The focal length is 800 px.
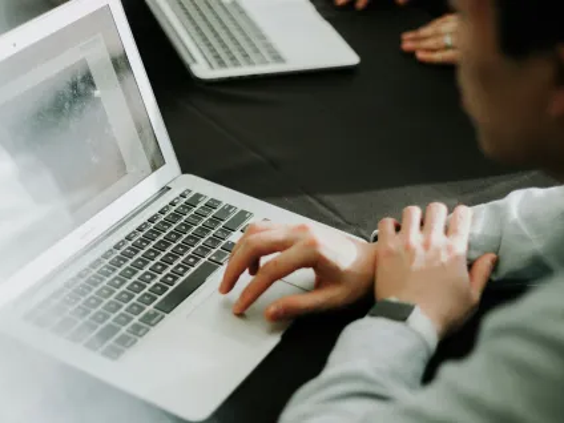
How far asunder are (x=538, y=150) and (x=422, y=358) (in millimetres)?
192

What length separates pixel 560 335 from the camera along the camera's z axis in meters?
0.41

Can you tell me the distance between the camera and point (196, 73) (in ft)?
3.42

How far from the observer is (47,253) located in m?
0.74

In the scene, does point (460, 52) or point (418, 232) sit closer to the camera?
point (460, 52)

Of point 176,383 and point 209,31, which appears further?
point 209,31

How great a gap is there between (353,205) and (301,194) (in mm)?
59

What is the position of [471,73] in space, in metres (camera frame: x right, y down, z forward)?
(0.13, -0.10, 0.57)

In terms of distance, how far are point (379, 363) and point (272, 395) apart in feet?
0.30

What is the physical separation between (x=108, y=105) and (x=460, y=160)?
41 centimetres

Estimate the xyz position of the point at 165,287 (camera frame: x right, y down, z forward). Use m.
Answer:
(-0.11, 0.07, 0.73)

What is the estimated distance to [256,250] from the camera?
72cm

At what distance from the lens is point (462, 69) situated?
0.59 m

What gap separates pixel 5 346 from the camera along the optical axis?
686 mm

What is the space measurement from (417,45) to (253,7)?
0.82 ft

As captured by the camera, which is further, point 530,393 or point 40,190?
point 40,190

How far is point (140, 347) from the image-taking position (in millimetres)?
669

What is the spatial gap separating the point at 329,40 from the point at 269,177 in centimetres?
32

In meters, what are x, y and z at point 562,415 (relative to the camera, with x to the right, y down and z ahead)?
(0.14, 0.10, 0.42)

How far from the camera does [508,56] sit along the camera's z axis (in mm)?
525

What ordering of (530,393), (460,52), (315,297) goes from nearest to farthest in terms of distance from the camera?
(530,393)
(460,52)
(315,297)

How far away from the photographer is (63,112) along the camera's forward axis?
0.77 meters

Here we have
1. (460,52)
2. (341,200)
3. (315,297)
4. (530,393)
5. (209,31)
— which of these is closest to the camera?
(530,393)
